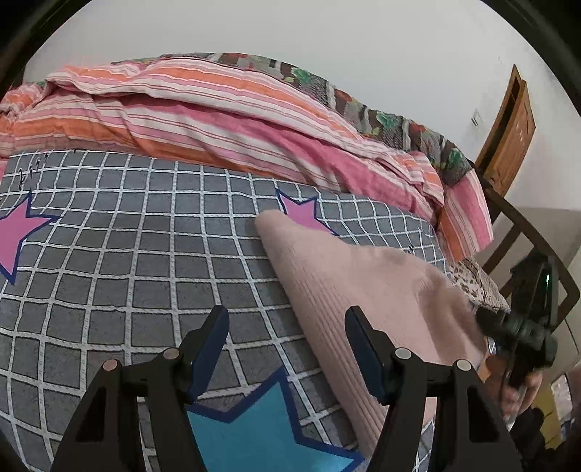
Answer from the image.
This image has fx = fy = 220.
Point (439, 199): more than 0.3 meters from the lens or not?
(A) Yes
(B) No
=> A
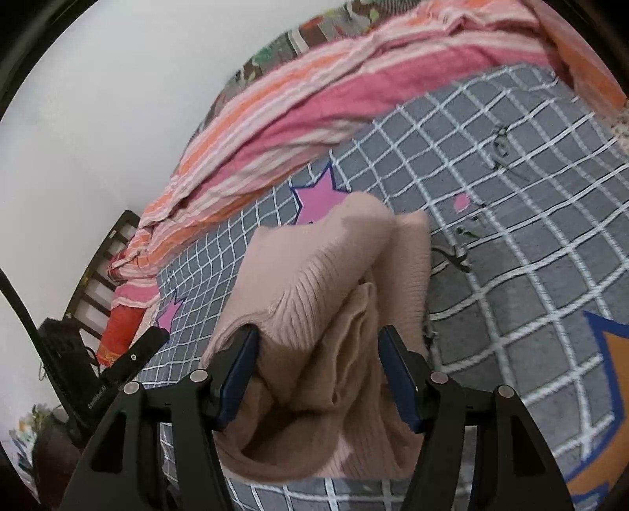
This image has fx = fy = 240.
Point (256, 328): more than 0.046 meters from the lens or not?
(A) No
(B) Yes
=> B
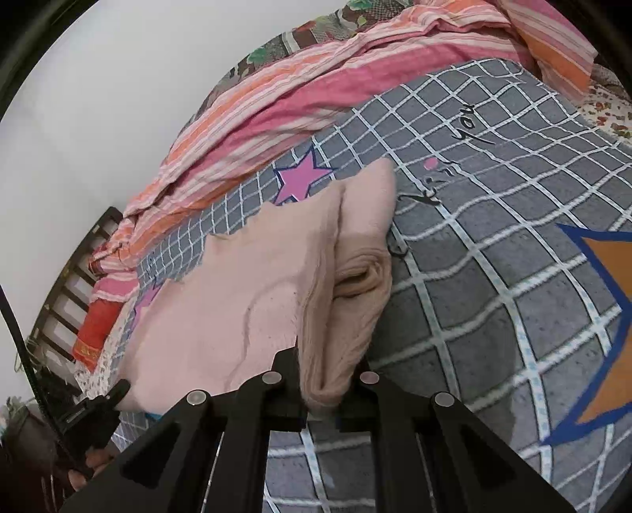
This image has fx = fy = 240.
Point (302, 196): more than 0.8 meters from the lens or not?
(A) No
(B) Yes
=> A
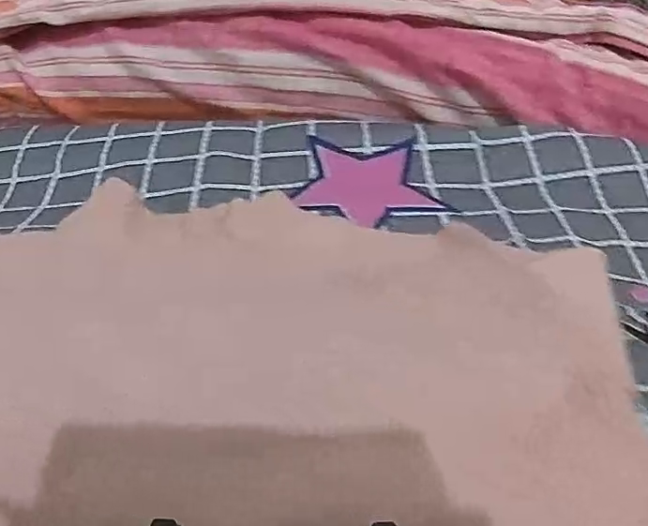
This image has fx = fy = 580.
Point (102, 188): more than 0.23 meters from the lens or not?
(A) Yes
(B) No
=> A
